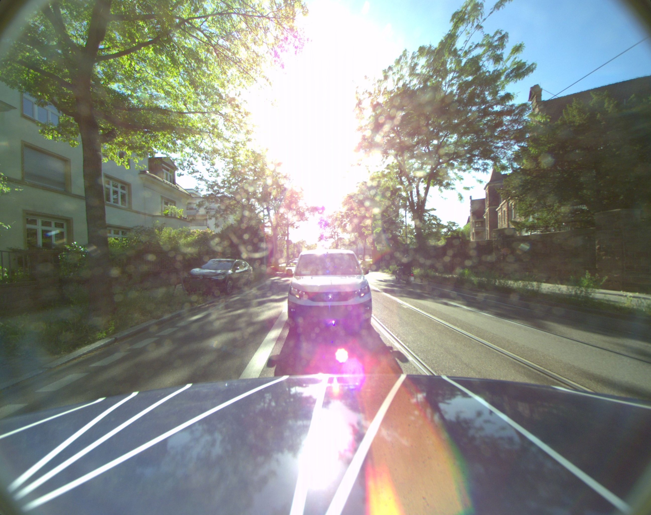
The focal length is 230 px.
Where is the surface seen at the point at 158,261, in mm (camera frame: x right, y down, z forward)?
(-8952, 95, 12173)

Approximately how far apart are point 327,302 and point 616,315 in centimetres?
724

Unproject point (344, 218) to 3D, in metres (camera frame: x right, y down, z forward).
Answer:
(3.75, -8.60, 46.93)

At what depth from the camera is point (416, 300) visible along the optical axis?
349 inches

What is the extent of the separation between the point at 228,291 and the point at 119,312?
467 cm

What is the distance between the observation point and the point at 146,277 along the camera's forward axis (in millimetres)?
11032

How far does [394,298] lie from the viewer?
29.8 ft

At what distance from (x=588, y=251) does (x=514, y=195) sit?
8.34 metres

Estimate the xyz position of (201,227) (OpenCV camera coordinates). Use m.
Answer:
(-20.61, -5.29, 37.57)

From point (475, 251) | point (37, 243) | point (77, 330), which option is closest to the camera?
point (77, 330)

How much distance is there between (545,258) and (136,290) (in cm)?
1866

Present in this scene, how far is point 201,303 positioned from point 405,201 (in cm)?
1341

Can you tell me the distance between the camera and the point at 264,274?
17325mm

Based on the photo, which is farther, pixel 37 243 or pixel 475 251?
pixel 475 251

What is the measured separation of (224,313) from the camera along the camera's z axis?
734 cm

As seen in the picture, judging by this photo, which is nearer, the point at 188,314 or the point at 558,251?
the point at 188,314

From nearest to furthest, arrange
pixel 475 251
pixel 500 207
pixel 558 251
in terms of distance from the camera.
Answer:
1. pixel 558 251
2. pixel 475 251
3. pixel 500 207

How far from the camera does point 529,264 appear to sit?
36.7 ft

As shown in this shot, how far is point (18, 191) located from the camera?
1026 cm

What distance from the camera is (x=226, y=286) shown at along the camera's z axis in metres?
10.1

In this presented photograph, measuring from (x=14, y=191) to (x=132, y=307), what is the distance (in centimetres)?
1065

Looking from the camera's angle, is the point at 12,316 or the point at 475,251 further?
the point at 475,251

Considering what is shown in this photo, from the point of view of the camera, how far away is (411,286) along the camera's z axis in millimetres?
12523
